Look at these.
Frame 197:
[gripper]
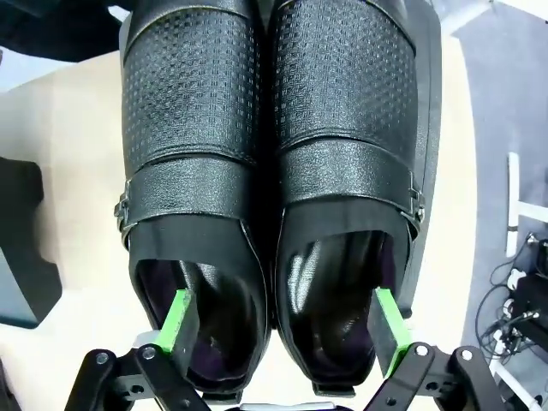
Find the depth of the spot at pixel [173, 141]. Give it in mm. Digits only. 125
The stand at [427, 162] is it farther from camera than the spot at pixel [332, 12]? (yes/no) yes
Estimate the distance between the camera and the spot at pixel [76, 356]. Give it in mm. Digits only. 330
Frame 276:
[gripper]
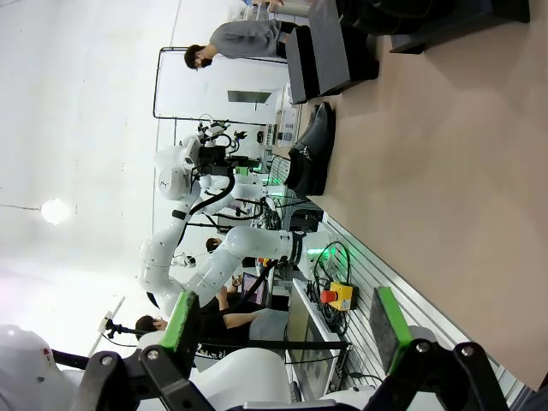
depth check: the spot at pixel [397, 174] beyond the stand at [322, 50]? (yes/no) no
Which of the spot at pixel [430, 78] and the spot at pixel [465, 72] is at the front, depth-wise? spot at pixel [465, 72]
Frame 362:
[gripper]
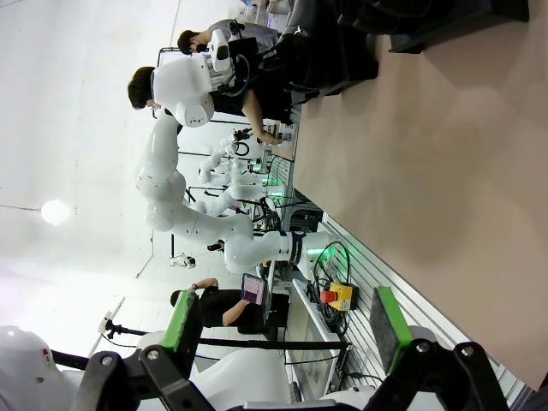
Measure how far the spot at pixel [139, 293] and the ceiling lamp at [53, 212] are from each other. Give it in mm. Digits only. 2029
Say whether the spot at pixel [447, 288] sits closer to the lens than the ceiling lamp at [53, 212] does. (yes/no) yes
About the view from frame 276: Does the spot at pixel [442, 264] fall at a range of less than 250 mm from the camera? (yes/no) no
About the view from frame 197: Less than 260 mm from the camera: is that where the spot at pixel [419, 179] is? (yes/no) yes
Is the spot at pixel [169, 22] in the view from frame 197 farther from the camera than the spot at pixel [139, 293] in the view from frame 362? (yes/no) no
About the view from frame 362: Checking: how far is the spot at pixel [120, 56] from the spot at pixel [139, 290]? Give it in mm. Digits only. 3456
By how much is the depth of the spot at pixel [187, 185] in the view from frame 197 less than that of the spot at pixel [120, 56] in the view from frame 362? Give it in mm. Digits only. 3739
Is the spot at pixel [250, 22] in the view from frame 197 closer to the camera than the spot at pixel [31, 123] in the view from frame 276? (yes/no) yes
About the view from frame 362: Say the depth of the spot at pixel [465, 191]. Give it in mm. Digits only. 321
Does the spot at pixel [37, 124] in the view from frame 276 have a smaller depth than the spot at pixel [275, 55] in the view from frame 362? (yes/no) no
